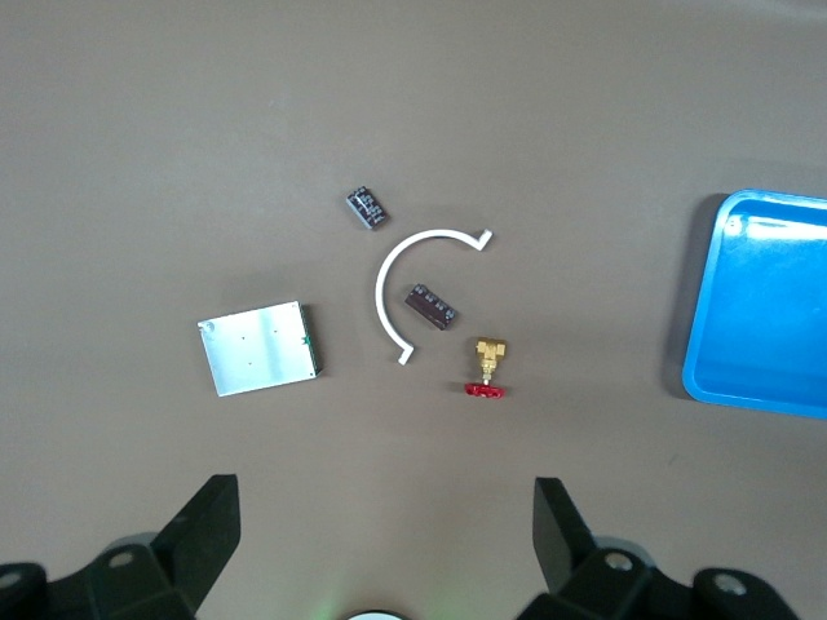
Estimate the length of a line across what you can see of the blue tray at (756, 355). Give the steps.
Actual span ≈ 26.1 cm
Edge pixels: (753, 406), (780, 194)
Span in pixels = sqrt((780 - 753)^2 + (406 - 194)^2) = 214 px
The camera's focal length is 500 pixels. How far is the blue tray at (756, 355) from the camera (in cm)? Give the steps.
Depth = focal length * actual span / span in pixels = 500 * 26.1 / 214 = 61.0 cm
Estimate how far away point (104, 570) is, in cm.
10.1
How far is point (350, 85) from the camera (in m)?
0.614
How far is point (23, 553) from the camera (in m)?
0.713
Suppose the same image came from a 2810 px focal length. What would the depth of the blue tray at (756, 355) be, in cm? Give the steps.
Depth = focal length * actual span / span in pixels = 2810 * 26.1 / 214 = 342.7 cm
